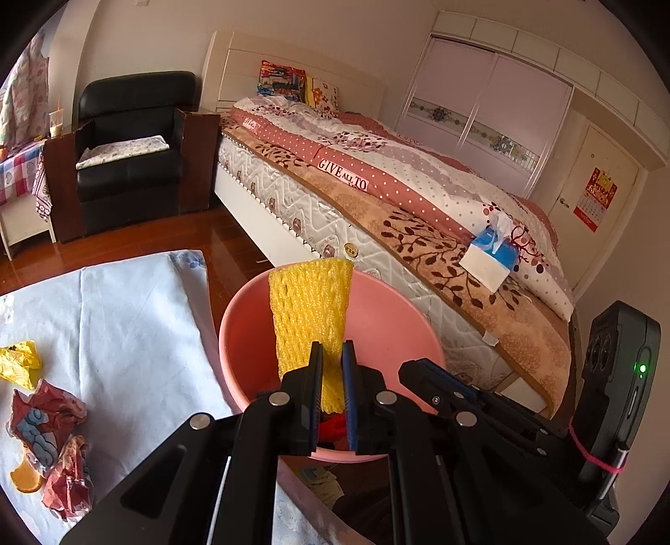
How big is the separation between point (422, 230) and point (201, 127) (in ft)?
3.612

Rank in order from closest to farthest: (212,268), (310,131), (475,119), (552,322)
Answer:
(552,322)
(310,131)
(212,268)
(475,119)

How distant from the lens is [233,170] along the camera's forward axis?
3.349ft

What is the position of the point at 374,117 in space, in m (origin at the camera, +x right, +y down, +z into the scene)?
(0.430, -1.745, 2.269)

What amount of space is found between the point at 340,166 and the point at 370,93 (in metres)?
2.123

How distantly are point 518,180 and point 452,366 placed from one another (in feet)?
8.063

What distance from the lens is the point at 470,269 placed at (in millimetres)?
471

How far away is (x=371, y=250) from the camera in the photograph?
1.975 ft

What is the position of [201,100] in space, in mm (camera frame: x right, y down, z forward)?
(-880, -1222, 1223)

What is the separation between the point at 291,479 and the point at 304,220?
0.686 m

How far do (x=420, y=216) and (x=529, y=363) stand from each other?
1.345 feet

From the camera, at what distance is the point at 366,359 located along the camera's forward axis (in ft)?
1.187

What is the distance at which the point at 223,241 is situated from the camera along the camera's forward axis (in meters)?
1.144

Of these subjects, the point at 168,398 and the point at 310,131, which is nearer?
the point at 168,398

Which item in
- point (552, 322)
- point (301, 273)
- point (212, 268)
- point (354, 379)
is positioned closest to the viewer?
point (354, 379)

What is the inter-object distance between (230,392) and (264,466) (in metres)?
0.139

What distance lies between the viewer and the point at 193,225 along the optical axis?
115.4cm

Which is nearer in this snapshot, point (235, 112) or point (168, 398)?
point (168, 398)

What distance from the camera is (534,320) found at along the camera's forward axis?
1.339ft

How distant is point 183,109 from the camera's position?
3.735 ft

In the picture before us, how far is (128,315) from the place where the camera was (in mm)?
209

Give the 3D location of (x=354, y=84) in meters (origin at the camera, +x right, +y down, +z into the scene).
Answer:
(0.193, -1.842, 1.848)

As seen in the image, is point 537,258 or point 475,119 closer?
point 537,258
